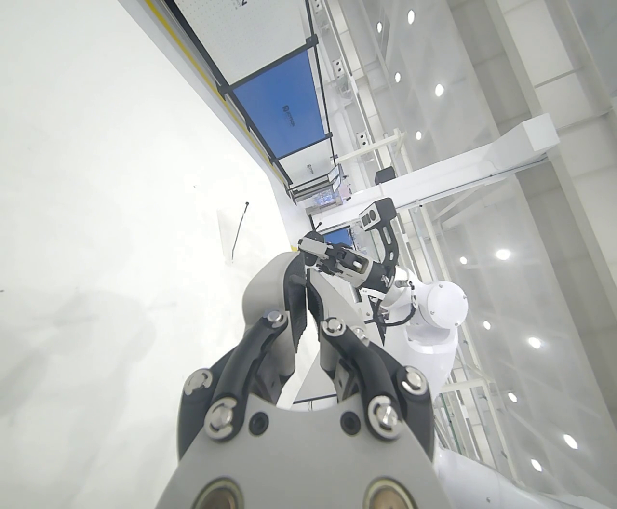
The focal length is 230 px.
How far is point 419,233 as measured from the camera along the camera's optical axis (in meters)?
4.835

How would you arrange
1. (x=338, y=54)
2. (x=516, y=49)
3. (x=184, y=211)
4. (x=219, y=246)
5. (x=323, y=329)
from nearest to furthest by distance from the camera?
1. (x=323, y=329)
2. (x=184, y=211)
3. (x=219, y=246)
4. (x=516, y=49)
5. (x=338, y=54)

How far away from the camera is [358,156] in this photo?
465.9cm

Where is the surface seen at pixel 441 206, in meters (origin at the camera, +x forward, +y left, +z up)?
(4.514, -2.839, 1.314)

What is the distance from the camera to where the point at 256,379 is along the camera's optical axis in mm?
76

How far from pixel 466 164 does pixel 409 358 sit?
3901mm

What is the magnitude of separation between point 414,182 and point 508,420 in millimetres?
4996

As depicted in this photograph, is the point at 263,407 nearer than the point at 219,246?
Yes

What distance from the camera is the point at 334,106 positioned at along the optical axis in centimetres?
448.5

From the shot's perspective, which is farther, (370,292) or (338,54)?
(338,54)

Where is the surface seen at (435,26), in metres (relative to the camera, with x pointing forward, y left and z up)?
(3.413, -2.100, 3.961)

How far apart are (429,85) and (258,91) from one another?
11.549 feet

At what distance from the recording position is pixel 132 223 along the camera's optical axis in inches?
7.52

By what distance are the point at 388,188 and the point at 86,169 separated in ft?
13.017

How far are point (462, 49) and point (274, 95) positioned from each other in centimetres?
324.9

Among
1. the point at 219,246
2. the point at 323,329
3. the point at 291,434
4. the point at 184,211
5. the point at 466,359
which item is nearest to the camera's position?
the point at 291,434

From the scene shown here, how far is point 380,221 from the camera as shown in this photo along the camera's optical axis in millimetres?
334

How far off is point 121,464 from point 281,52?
2.584m

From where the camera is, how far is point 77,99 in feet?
0.572

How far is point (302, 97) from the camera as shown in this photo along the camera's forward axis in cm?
227.1

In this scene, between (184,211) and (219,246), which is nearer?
(184,211)

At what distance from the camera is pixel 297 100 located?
90.29 inches

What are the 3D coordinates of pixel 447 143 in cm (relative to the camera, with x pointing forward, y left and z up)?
(382.6, -252.3, 224.3)
